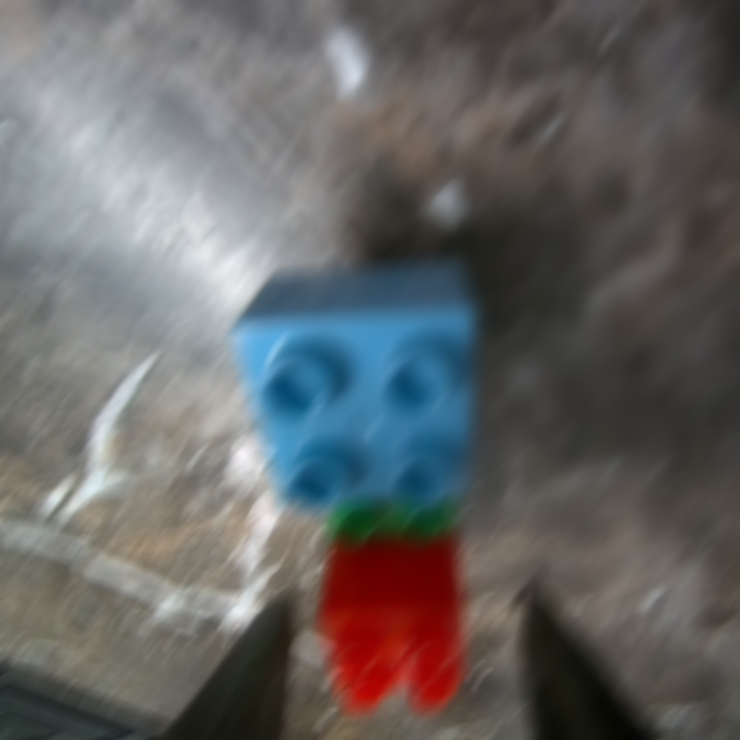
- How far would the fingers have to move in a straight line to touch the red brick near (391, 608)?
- 0.009 meters
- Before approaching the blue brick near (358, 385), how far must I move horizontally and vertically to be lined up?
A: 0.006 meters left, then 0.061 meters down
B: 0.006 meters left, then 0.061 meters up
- B
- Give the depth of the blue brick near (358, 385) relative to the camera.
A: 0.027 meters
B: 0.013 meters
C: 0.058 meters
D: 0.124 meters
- C
